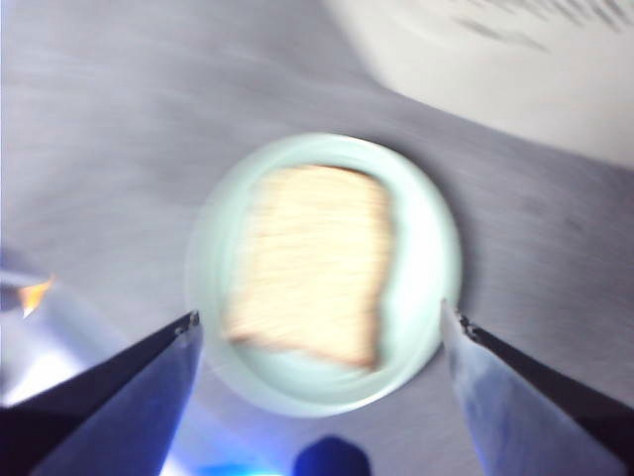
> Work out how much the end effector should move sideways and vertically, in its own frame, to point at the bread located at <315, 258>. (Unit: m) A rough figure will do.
Shift 0.01 meters left and 0.06 meters down.
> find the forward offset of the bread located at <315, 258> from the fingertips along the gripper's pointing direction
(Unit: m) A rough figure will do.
About 0.18 meters, forward only.
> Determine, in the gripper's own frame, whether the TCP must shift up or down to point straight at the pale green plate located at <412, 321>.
It's down.
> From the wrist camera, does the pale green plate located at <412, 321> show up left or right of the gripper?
Right, no doubt.
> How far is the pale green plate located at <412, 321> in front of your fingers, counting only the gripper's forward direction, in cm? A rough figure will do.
The pale green plate located at <412, 321>: 14 centimeters.
